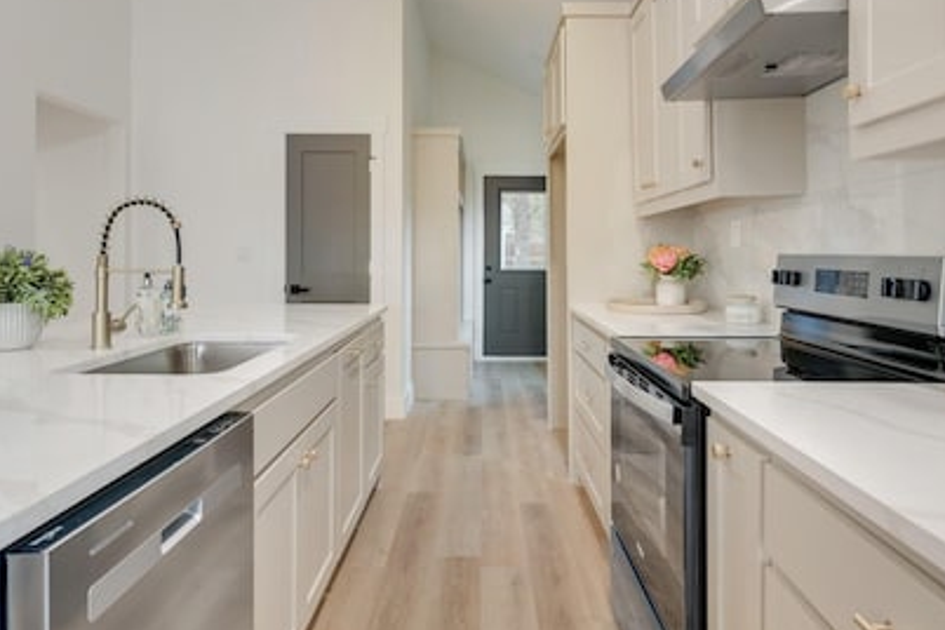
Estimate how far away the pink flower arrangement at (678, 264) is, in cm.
272.7
